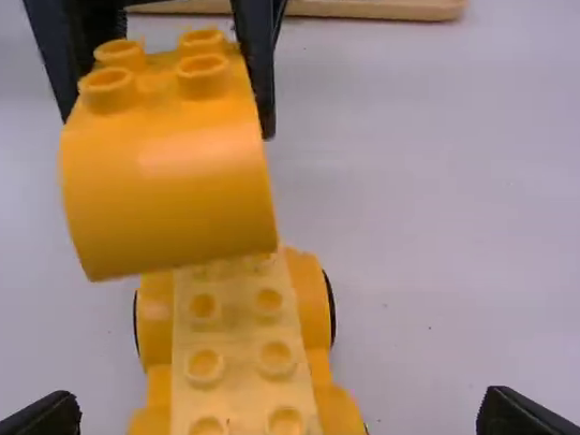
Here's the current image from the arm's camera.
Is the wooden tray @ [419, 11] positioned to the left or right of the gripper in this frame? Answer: The side of the gripper that the wooden tray @ [419, 11] is on is the right.
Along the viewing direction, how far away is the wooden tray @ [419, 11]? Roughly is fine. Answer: The camera sees the wooden tray @ [419, 11] at a depth of 36 cm.
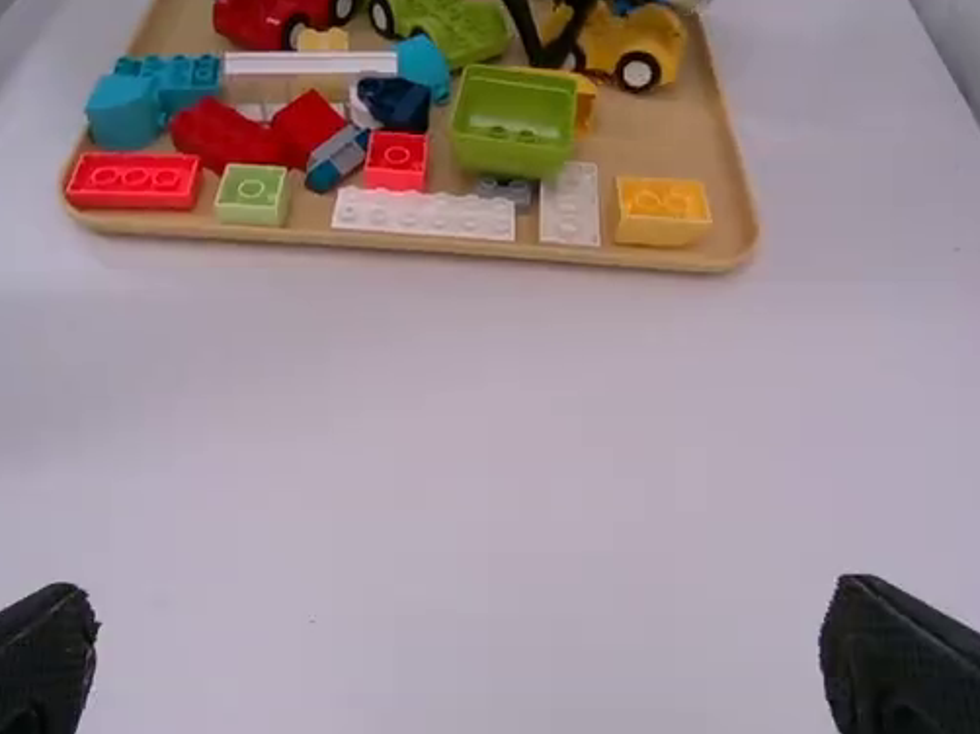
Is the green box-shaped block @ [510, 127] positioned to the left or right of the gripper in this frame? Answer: The side of the gripper that the green box-shaped block @ [510, 127] is on is the right.
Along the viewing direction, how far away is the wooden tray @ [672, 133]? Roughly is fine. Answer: The camera sees the wooden tray @ [672, 133] at a depth of 48 cm.
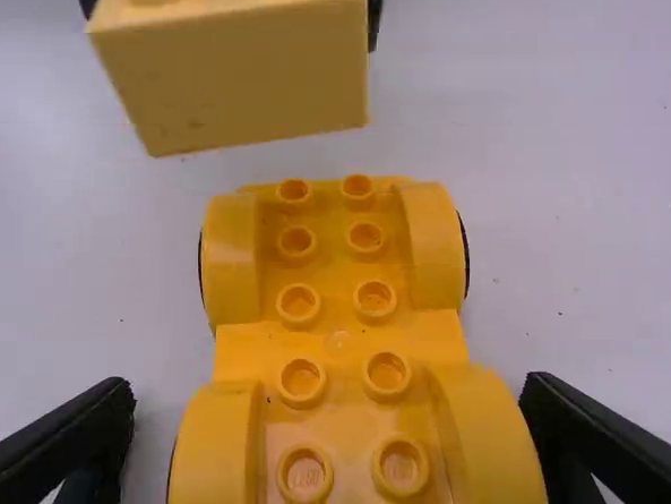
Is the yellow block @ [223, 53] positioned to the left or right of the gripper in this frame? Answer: The side of the gripper that the yellow block @ [223, 53] is on is the left.
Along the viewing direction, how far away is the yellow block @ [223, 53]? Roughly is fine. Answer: The camera sees the yellow block @ [223, 53] at a depth of 5 cm.
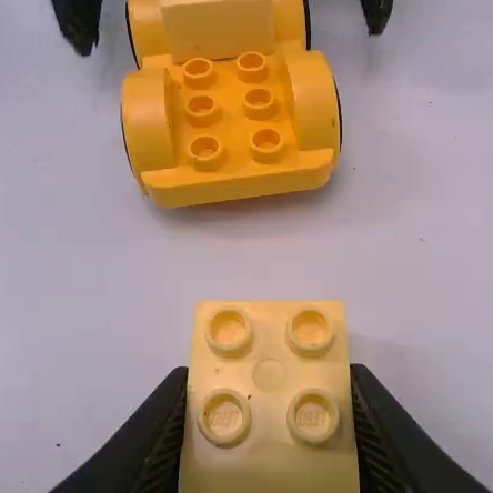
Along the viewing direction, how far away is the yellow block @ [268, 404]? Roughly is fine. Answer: The camera sees the yellow block @ [268, 404] at a depth of 8 cm.
